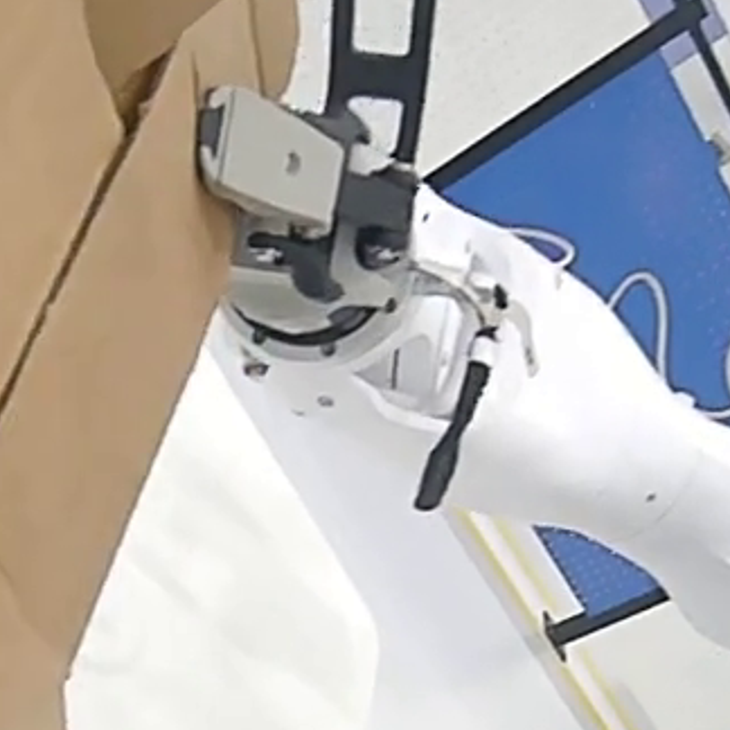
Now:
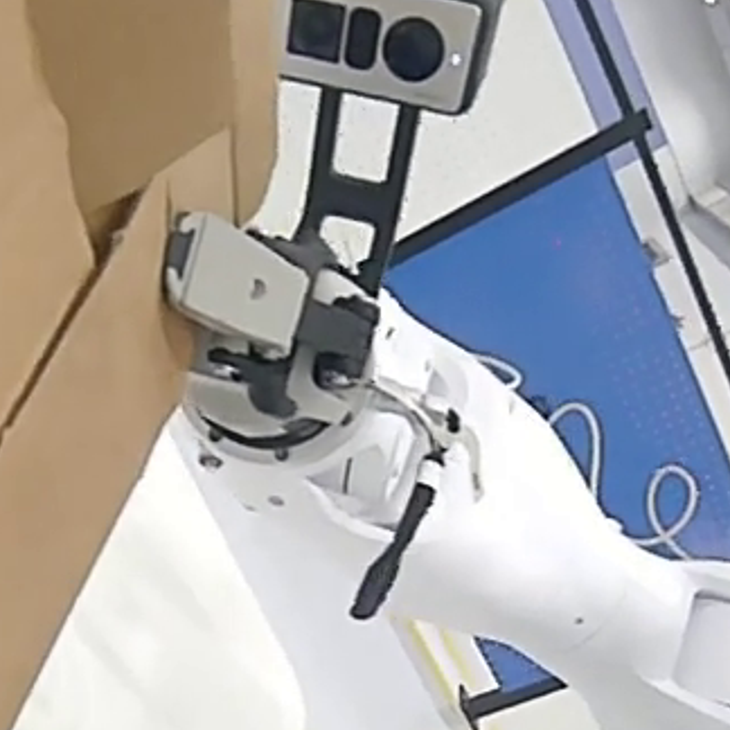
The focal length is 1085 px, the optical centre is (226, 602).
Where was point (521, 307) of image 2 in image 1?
[580, 217]
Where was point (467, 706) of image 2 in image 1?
[552, 632]
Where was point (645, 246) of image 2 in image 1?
[709, 143]
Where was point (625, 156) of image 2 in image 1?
[681, 49]
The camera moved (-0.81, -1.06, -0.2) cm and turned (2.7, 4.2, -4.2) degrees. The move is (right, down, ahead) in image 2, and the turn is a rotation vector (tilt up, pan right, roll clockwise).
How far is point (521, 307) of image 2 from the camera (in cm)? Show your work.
Same point in image 1: (580, 217)
Lens distortion: small
Corrected for the turn = (580, 217) rotated by (-2.7, -4.2, 4.2) degrees = (514, 304)
Shift in x = 514 - 521 = -7 px, too small to triangulate
Depth ≈ 298.2 cm
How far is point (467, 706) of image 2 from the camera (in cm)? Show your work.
Same point in image 1: (552, 632)
Lens distortion: small
Corrected for the turn = (552, 632) rotated by (-2.7, -4.2, 4.2) degrees = (463, 703)
Shift in x = 463 - 467 = -4 px, too small to triangulate
Depth ≈ 358.3 cm
